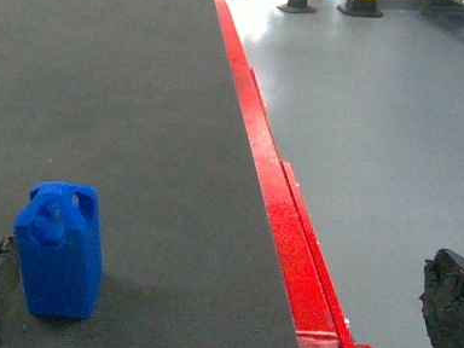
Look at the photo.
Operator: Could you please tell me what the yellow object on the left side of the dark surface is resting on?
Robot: It's blue, and it's on the dark grey surface.
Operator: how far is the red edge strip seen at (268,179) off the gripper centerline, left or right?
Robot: Right 9.2 centimeters.
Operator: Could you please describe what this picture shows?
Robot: A blue object with an opening near its top stands on a dark grey surface with a red strip along its edge, with a lighter grey floor beyond and dark gripper parts at the lower sides.
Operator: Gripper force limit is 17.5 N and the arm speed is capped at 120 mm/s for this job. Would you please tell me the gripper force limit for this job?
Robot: 17.5 N
